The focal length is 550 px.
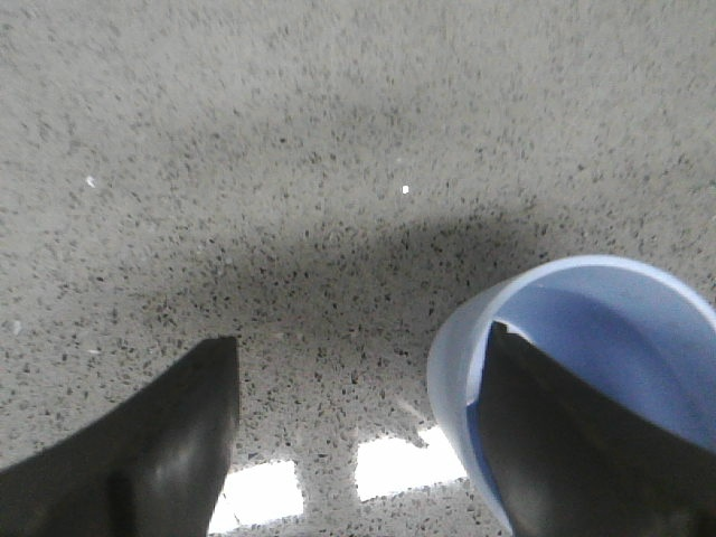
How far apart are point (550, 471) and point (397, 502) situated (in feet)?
0.547

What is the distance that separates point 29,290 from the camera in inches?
9.42

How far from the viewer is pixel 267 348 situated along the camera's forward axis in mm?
241

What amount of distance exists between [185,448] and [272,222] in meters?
0.170

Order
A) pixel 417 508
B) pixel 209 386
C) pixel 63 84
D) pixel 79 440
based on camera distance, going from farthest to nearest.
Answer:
pixel 63 84, pixel 417 508, pixel 209 386, pixel 79 440

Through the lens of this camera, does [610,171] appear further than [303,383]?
Yes

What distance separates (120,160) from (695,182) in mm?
269

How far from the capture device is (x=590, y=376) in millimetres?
209

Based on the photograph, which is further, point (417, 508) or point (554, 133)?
point (554, 133)

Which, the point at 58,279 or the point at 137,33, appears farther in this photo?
the point at 137,33

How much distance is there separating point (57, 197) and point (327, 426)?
0.514ft

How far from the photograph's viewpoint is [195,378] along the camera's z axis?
0.305ft

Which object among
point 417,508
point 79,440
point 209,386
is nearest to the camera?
point 79,440

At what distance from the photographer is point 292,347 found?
0.241 meters

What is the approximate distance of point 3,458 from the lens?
228mm

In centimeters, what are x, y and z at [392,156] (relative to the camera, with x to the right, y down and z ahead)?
(1.6, -4.1, 25.8)

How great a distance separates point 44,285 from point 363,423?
0.494ft

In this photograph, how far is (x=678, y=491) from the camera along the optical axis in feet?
0.207

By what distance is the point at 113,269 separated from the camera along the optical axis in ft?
0.796

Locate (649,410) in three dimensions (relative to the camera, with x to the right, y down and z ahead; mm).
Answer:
(96, 55, 182)

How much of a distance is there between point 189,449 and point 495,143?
8.37 inches

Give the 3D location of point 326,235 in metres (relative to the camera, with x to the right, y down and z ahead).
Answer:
(-0.015, -0.004, 0.250)

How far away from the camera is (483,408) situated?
0.112 meters
